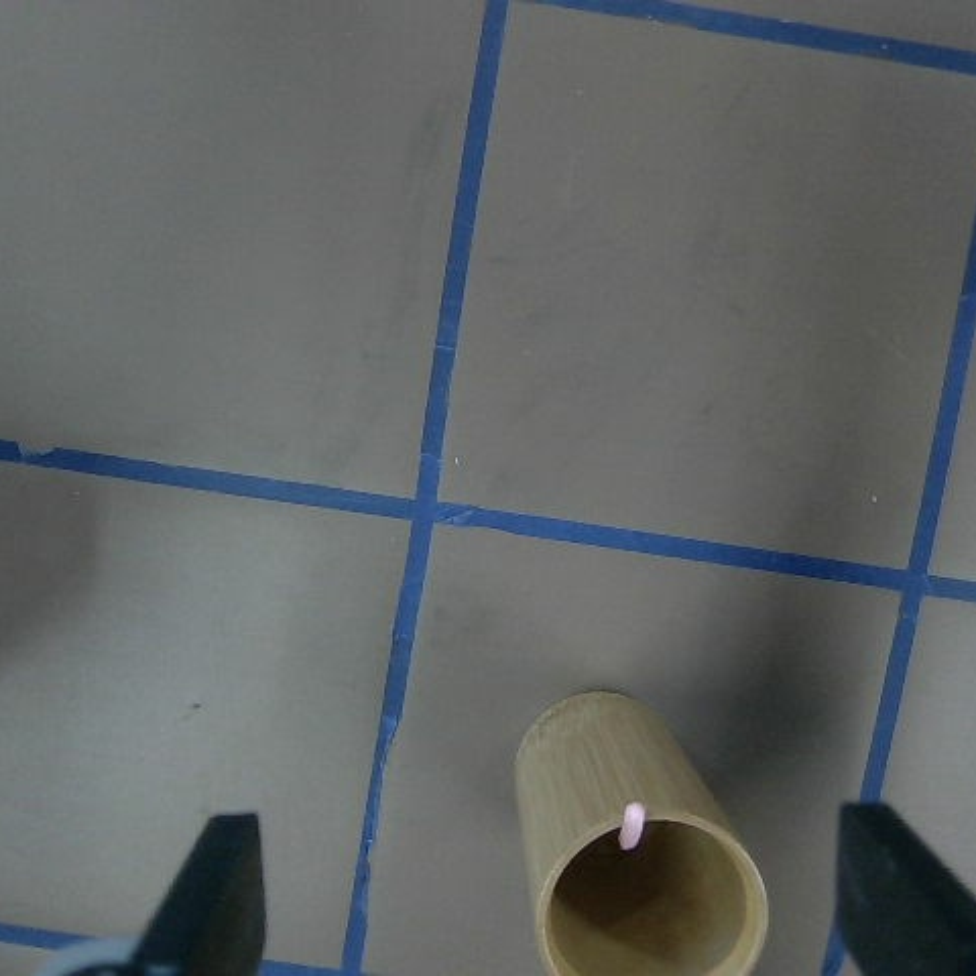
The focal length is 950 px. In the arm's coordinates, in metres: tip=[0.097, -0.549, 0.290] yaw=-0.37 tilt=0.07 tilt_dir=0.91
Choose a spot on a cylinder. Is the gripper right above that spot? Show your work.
Cylinder: pixel (676, 905)
Where the gripper would land: (489, 584)
Error right in the image ≈ 0.073 m
Error up in the image ≈ -0.129 m
Image right, in the arm's axes = (cos(yaw), sin(yaw)) = (cos(-0.37), sin(-0.37)) = (0.932, -0.362)
Image up, in the arm's axes = (-sin(yaw), cos(yaw)) = (0.362, 0.932)
Move = error right · image right + error up · image up = 0.073 · (0.932, -0.362) + (-0.129) · (0.362, 0.932) = (0.021, -0.147) m
Goal = tip + move = (0.097, -0.549) + (0.021, -0.147) = (0.118, -0.696) m
Distance to move = √(0.021² + (-0.147)²) = 0.148 m
Lined up (within 0.02 m)? 0.148 ≥ 0.02, so no
